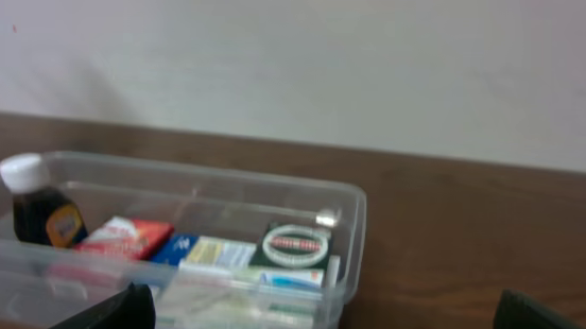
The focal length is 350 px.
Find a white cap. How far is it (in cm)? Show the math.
Pixel: (23, 172)
Edge pixels: (18, 155), (30, 191)
Size in the image = sqrt((30 - 18)^2 + (191 - 155)^2) = 38 px
True size: about 3.3 cm
Distance = focal length * true size / size in the image = 350 * 3.3 / 38 = 30.4 cm
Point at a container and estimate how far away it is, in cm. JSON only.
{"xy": [217, 202], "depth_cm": 34.3}
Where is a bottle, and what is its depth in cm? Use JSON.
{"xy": [47, 217], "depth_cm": 30.4}
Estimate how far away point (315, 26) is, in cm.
53.5
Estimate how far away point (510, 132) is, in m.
0.563
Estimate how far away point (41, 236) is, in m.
0.301
